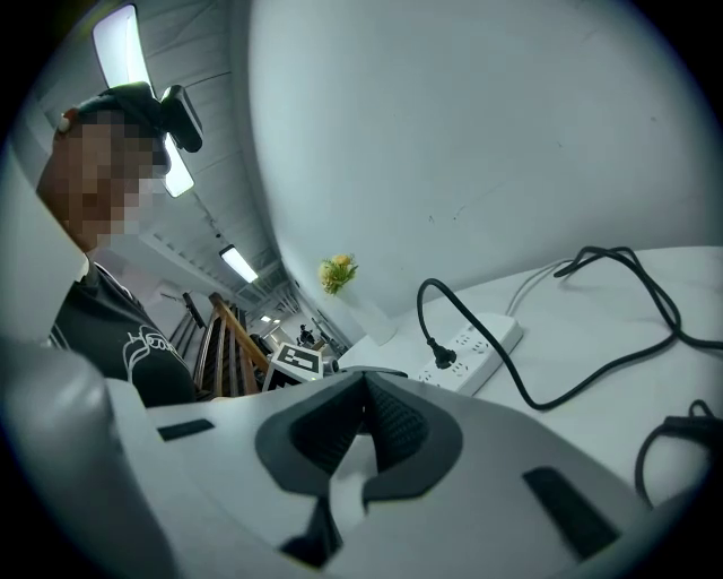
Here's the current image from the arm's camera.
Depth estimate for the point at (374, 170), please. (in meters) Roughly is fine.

0.44 m

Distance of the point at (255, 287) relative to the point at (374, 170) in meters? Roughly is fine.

3.72 m

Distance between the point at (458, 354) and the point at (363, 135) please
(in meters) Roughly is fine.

0.57 m

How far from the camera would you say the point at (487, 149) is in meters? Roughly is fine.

0.22 m

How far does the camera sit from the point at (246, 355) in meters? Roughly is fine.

2.11 m

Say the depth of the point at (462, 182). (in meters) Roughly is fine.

0.30 m

